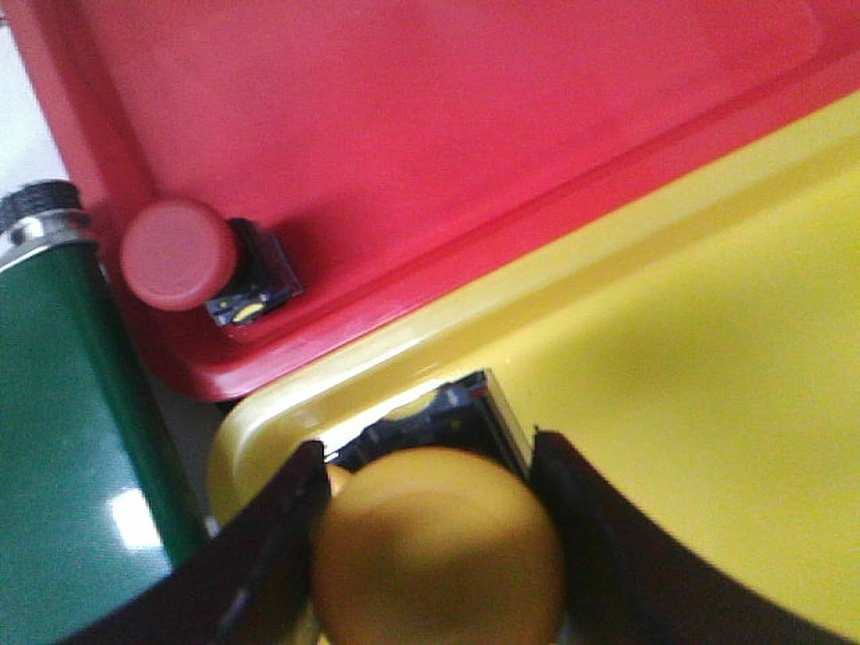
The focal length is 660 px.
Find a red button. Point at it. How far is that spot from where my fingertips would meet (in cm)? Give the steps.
Where the fingertips would meet: at (438, 487), depth ≈ 11.7 cm
Red button: at (178, 254), depth ≈ 21.1 cm
Forward = object depth - fingertip depth = 21.1 - 11.7 = 9.4 cm
Right of the fingertips ≈ -8.2 cm
Down from the fingertips ≈ -4.9 cm
Straight-line distance = √(forward² + right² + down²) = √(9.4² + (-8.2)² + (-4.9)²) = 13.4 cm
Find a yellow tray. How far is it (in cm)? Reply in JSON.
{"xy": [681, 335], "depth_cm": 25.7}
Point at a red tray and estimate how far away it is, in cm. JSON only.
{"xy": [417, 141], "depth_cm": 27.9}
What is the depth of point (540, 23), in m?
0.279
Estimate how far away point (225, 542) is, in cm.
8.2
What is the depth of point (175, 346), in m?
0.255
